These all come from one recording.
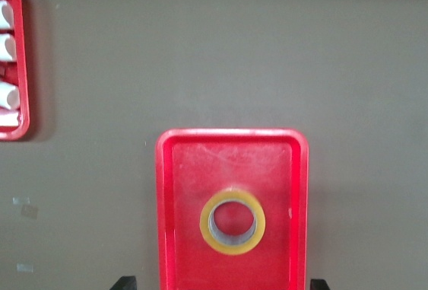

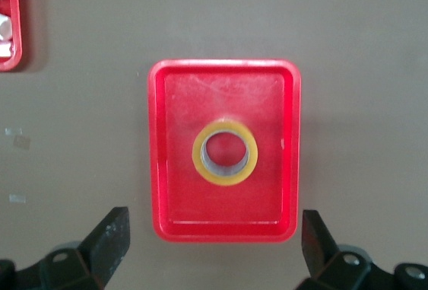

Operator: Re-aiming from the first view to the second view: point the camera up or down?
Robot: down
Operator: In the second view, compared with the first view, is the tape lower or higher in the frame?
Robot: higher
